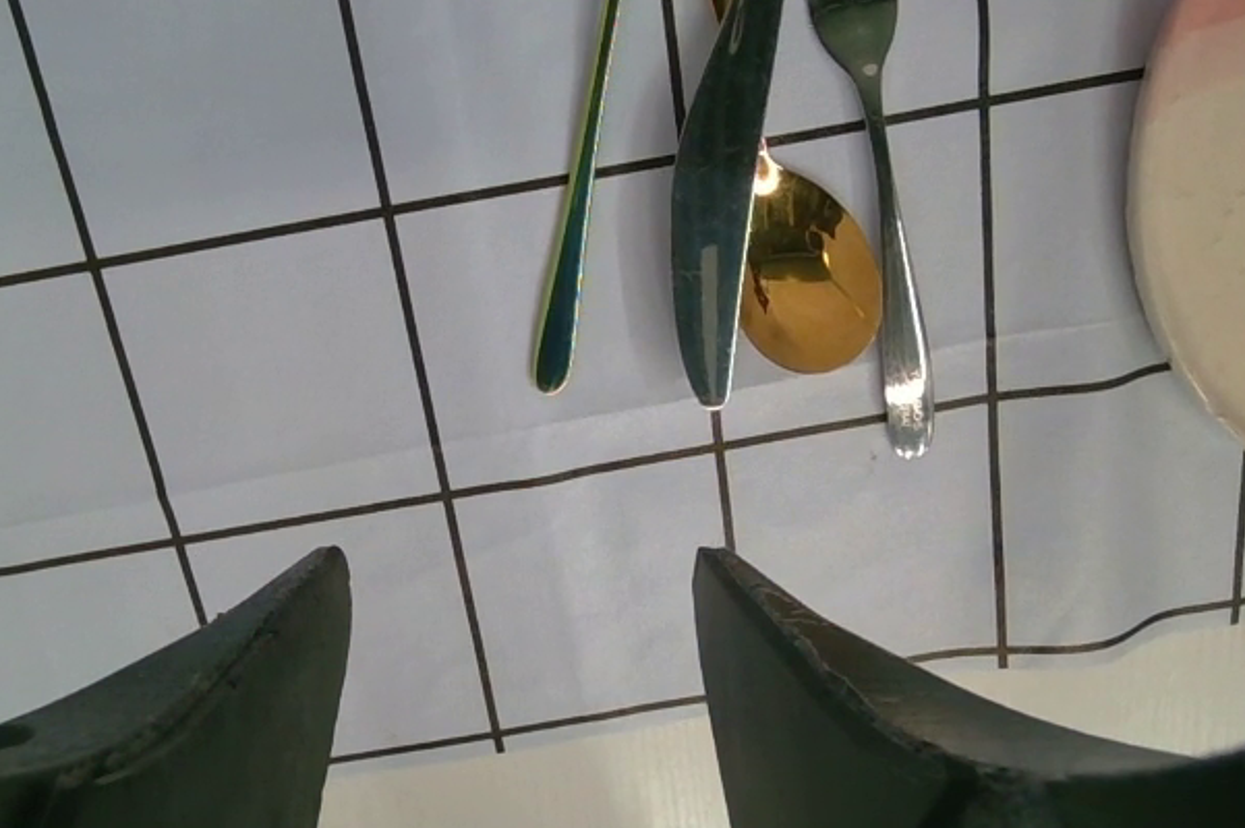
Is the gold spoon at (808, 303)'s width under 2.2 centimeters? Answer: no
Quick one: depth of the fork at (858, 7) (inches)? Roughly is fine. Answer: I'd estimate 9 inches.
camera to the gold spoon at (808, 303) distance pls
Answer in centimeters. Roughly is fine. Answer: Roughly 23 centimeters from the viewpoint.
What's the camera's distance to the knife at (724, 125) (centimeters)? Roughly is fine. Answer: That's 23 centimeters.
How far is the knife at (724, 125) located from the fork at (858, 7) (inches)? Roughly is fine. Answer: The distance is about 2 inches.
